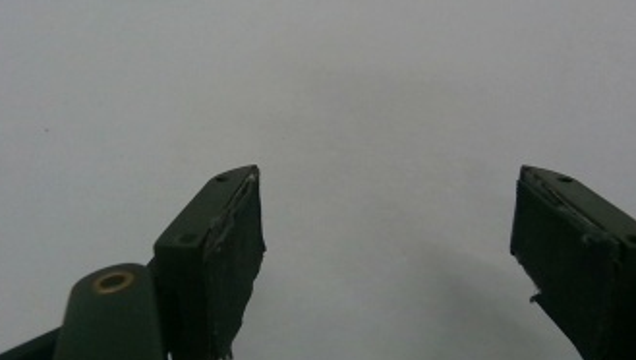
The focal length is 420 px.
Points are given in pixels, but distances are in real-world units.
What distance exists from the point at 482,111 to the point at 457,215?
0.148 ft

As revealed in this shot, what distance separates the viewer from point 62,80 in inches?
7.19

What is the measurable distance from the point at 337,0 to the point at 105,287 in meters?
0.162

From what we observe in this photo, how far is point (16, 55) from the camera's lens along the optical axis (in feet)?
0.631

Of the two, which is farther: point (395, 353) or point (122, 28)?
point (122, 28)

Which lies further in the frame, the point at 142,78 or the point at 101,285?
the point at 142,78

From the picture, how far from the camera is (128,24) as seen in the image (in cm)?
19.6

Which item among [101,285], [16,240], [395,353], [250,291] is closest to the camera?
[101,285]

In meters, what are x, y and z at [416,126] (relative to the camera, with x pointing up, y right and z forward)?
(0.020, 0.037, 0.154)

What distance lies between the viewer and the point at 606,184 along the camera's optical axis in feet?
0.445

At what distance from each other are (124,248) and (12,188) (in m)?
0.053

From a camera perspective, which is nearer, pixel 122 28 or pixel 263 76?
pixel 263 76

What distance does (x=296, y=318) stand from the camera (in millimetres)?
126

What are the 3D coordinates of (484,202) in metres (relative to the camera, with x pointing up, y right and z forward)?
(-0.007, 0.056, 0.137)

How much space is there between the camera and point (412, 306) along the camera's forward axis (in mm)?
124

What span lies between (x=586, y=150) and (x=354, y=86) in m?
0.089

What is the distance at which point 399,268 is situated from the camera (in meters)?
0.130

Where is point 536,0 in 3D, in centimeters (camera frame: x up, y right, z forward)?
(8.1, 9.9, 18.0)

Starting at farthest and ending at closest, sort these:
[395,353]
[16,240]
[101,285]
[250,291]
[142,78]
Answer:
1. [142,78]
2. [16,240]
3. [395,353]
4. [250,291]
5. [101,285]

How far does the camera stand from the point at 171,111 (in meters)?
0.169

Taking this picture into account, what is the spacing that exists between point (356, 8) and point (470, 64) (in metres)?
0.058

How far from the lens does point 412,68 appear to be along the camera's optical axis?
0.167m

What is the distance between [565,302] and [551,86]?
0.363ft
